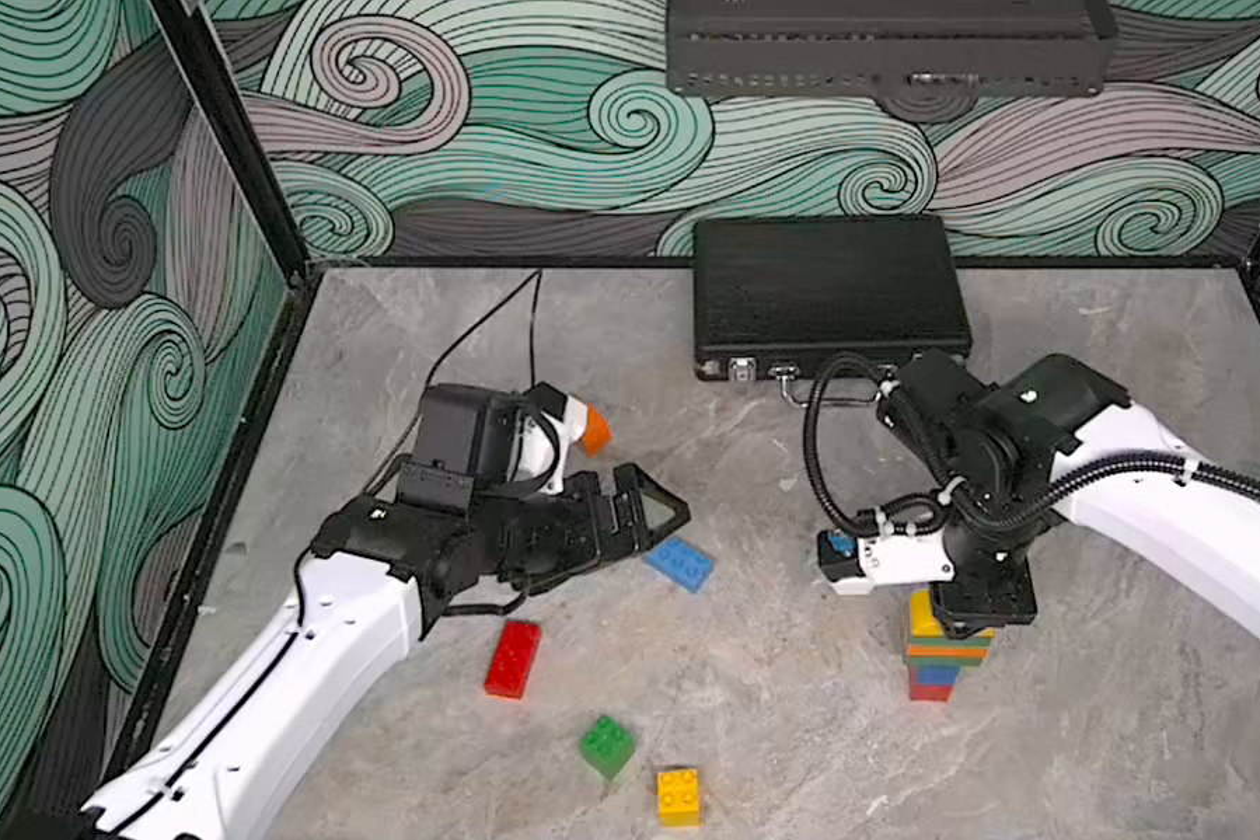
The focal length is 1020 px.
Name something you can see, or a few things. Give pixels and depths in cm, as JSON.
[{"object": "yellow square lego brick", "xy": [679, 793], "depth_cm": 80.7}, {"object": "black hard case", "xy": [767, 296], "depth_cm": 113.4}, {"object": "red long lego brick", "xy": [519, 642], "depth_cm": 90.9}]
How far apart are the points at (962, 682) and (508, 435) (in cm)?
48.0
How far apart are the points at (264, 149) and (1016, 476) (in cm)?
94.6
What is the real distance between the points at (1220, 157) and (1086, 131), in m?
0.17
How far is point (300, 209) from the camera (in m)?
1.22
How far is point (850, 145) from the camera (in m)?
1.16
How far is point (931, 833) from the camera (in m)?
0.82
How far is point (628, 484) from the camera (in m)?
0.73
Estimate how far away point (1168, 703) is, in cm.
89.0
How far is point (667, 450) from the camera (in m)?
1.07
